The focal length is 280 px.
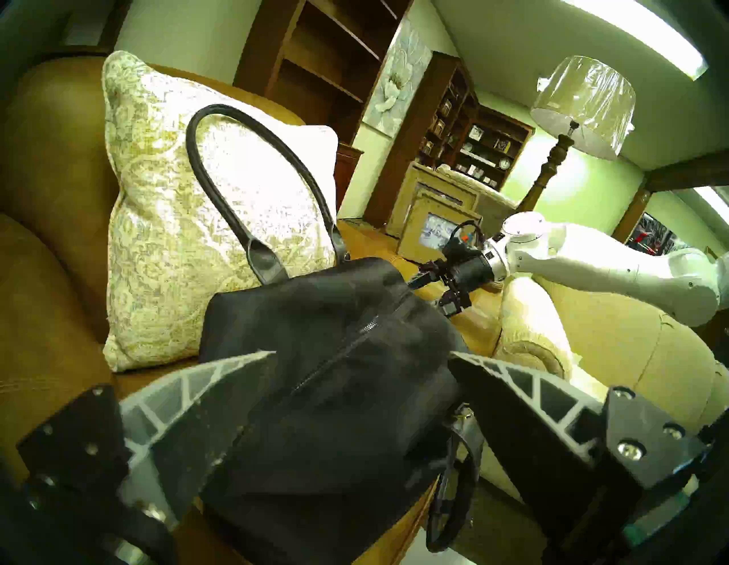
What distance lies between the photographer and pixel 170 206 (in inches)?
11.99

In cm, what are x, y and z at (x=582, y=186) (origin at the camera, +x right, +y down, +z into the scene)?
(321.7, -138.0, 360.4)

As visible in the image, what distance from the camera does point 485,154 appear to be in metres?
4.13

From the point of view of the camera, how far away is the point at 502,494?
3.272 ft

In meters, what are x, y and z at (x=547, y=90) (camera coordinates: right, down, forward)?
(0.664, -0.684, 0.844)

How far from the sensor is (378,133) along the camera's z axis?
113.66 inches

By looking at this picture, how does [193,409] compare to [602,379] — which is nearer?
[193,409]

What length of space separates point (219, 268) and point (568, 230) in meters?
0.57

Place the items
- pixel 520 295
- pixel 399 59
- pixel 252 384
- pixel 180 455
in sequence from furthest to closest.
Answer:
pixel 399 59, pixel 520 295, pixel 252 384, pixel 180 455

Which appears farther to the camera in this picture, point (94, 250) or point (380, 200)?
point (380, 200)

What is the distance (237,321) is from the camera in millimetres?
192

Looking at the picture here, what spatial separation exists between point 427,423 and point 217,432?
0.16m

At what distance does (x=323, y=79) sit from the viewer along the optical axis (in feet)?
5.23

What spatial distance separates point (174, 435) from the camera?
0.06 metres

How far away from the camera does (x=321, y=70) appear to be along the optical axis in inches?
69.71

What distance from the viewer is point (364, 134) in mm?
2697

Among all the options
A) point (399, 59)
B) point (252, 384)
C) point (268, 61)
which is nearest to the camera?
point (252, 384)

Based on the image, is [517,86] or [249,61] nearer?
[249,61]

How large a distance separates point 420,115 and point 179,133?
3.42 m

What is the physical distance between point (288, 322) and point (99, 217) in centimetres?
39.0

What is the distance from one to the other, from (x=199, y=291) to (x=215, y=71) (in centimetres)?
158.6

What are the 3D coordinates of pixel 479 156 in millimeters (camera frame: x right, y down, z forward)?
(1831, -1959, 4157)

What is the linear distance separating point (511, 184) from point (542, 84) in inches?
60.25
